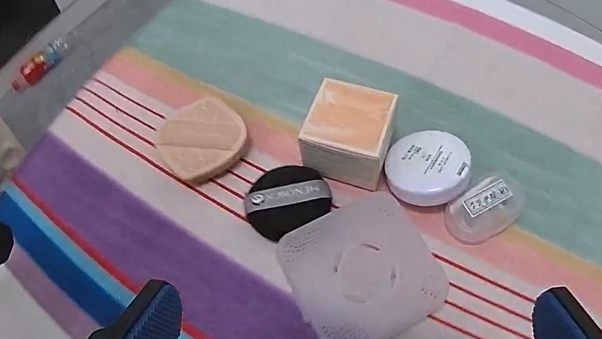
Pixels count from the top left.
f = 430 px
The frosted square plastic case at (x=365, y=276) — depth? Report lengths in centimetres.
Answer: 23.2 cm
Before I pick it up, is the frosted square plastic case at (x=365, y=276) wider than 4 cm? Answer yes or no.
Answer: yes
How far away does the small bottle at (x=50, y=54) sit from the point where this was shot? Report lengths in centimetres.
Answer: 94.6 cm
